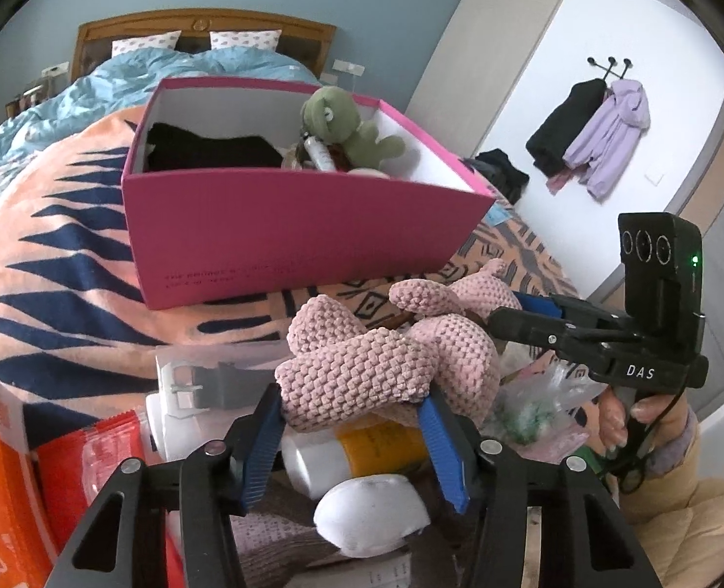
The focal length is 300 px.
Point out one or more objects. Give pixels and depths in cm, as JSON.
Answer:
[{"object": "yellow label", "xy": [352, 453], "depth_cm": 14.6}, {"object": "pink toy", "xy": [376, 360], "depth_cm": 10.6}, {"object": "pink box", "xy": [293, 242], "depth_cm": 19.9}, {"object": "grey strap", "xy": [205, 384], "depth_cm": 13.2}]

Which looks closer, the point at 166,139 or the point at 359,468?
the point at 359,468

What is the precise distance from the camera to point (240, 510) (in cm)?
5.8

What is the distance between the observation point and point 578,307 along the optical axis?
0.19 metres

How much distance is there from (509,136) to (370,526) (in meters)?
2.08

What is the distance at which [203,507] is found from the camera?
4.9 centimetres

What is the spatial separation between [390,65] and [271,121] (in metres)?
2.30

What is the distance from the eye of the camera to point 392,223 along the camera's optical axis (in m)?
0.23

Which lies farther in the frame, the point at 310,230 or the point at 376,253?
the point at 376,253

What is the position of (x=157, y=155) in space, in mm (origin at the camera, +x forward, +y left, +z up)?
(197, 175, 124)

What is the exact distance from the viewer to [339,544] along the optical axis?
0.283 ft

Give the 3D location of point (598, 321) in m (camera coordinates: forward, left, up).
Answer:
(0.179, -0.183, -0.018)

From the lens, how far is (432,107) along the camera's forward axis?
6.779 feet

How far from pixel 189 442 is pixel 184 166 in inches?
9.20

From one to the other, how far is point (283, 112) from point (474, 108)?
6.538ft

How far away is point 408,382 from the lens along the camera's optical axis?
0.10 meters

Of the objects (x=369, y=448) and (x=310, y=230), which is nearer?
(x=369, y=448)

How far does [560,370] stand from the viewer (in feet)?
0.53
